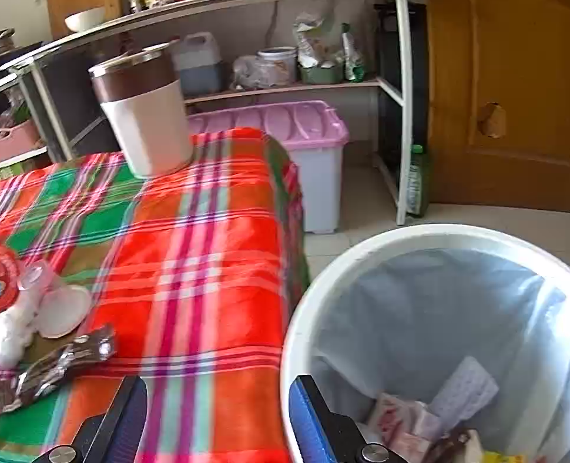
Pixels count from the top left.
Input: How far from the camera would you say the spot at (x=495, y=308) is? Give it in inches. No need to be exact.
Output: 10 inches
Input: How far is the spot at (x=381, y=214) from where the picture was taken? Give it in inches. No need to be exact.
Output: 45 inches
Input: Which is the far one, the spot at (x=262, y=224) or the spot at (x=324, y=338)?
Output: The spot at (x=262, y=224)
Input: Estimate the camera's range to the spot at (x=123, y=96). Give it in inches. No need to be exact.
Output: 12 inches
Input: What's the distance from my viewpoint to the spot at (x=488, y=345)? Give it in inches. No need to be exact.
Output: 10 inches
